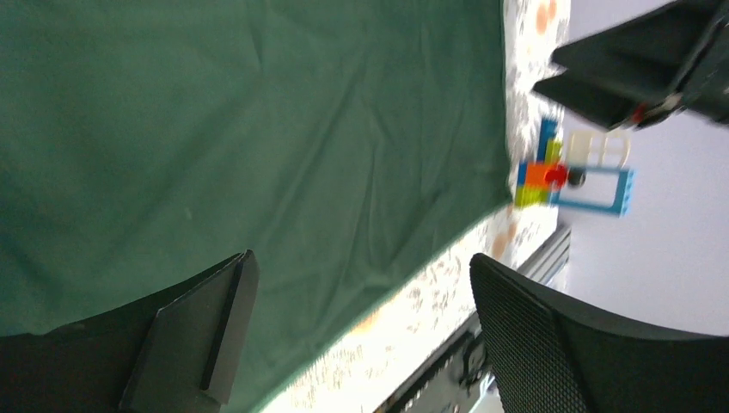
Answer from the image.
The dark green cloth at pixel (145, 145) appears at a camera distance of 181 mm.
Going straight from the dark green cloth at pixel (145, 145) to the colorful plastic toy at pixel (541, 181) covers 464 mm.
